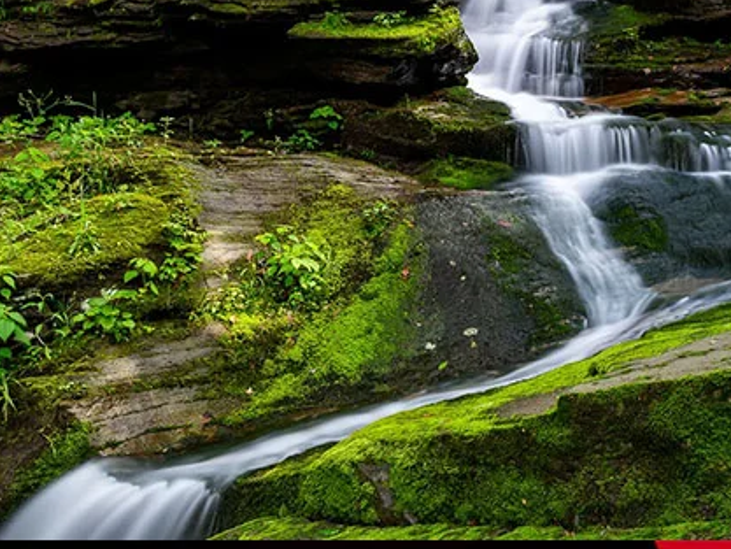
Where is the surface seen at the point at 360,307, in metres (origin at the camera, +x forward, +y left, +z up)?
(6.24, 0.05, -0.27)

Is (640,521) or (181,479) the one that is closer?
(640,521)

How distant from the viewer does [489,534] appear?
10.0 ft

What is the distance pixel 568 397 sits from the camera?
11.0 ft

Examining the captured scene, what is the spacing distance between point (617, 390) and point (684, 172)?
5.92m

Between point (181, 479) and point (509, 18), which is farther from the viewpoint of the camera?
point (509, 18)

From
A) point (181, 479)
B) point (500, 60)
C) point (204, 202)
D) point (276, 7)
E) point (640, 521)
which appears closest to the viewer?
point (640, 521)

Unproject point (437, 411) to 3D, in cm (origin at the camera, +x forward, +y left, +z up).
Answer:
(459, -42, -80)

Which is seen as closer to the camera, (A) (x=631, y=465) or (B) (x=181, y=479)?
(A) (x=631, y=465)

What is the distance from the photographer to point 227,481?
454 centimetres

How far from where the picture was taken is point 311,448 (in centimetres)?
485

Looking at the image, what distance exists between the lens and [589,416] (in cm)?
327

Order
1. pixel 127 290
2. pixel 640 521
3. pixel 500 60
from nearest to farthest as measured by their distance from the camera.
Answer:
1. pixel 640 521
2. pixel 127 290
3. pixel 500 60

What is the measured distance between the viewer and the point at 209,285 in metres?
5.98

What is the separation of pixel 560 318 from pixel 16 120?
674 cm

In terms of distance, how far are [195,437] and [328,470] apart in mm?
1656

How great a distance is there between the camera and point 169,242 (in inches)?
238

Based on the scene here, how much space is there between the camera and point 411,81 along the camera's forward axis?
9.32 metres

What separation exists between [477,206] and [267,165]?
2246 mm

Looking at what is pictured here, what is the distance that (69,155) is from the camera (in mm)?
7053

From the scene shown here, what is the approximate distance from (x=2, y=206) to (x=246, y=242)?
7.18 ft

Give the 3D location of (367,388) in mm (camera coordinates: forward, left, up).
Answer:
(5736, -8, -842)

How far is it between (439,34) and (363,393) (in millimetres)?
5291
